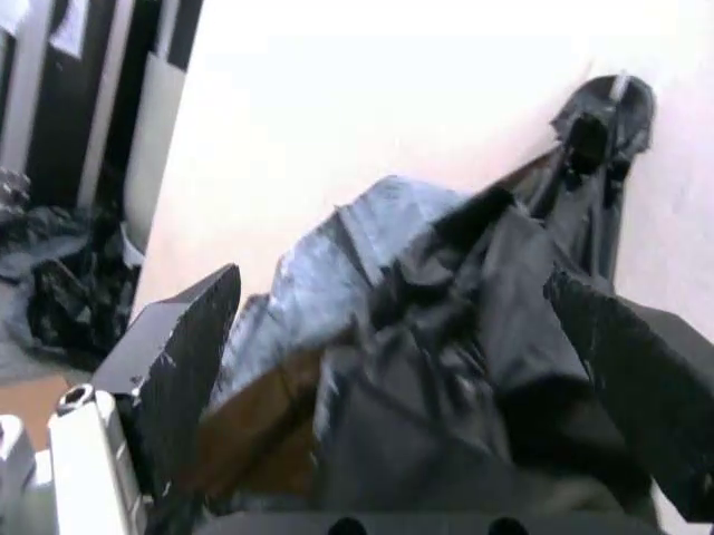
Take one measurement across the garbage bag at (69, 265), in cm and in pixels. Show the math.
Real size ≈ 33.7 cm
Endpoints: (69, 211), (69, 363)
Apparent size = 363 - 211 = 152 px
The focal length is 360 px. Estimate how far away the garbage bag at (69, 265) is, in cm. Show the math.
Depth = focal length * real size / apparent size = 360 * 33.7 / 152 = 79.8 cm
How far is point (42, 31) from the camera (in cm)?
76.0
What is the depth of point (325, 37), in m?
0.473
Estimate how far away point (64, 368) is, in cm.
70.0
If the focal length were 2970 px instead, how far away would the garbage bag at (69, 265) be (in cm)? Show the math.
Depth = focal length * real size / apparent size = 2970 * 33.7 / 152 = 658.5 cm
